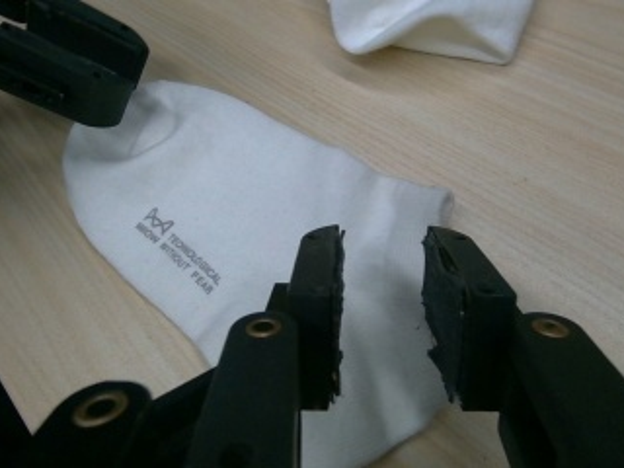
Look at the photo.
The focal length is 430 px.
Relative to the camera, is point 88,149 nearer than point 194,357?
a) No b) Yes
a) No
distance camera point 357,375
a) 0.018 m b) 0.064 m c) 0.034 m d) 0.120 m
d) 0.120 m
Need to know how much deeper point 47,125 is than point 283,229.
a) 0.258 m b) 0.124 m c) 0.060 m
c) 0.060 m
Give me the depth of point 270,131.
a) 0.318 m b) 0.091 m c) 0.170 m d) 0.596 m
c) 0.170 m
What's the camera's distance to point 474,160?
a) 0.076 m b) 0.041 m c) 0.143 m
c) 0.143 m
